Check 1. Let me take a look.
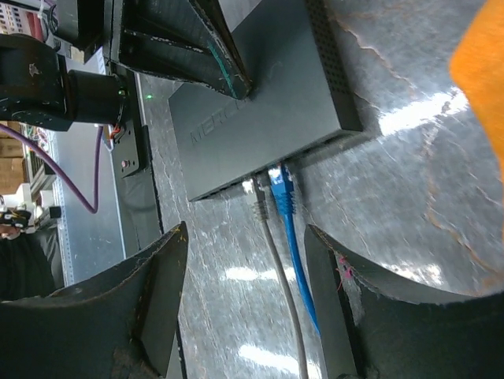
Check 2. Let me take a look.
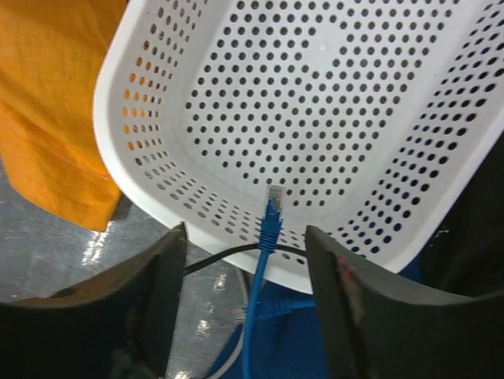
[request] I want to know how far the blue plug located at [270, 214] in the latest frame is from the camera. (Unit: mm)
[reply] 198
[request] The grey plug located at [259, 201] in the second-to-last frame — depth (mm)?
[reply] 223
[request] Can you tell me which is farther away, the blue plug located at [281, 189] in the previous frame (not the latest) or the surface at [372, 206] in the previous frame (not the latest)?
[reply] blue plug located at [281, 189] in the previous frame (not the latest)
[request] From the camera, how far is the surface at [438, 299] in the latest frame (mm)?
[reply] 62
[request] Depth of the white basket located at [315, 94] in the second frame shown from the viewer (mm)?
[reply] 275
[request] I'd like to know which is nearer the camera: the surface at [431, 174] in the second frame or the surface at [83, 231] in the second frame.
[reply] surface at [431, 174] in the second frame
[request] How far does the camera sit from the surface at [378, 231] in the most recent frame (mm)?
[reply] 245
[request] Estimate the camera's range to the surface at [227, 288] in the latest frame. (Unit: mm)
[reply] 304
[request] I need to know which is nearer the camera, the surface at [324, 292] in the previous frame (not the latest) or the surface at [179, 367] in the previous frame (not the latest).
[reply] surface at [324, 292] in the previous frame (not the latest)
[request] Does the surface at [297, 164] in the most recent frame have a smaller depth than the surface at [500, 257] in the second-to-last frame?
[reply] No.
